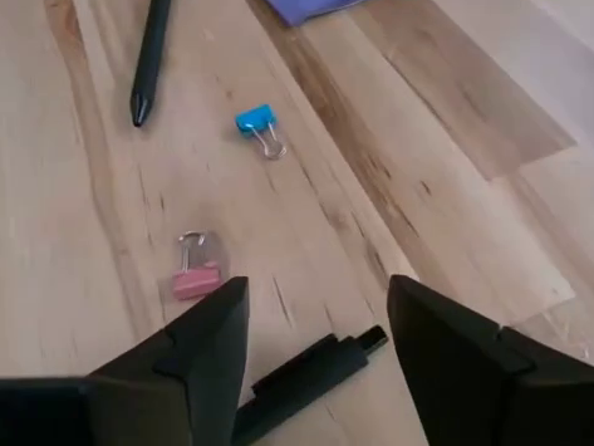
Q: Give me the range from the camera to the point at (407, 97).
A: 17.9 centimeters.
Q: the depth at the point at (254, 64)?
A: 19.4 centimeters.
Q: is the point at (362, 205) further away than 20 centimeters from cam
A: No.
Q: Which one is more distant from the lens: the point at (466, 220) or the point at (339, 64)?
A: The point at (339, 64).
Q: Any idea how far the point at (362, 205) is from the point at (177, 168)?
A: 7.5 centimeters.
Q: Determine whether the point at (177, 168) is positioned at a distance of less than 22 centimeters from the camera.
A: Yes.
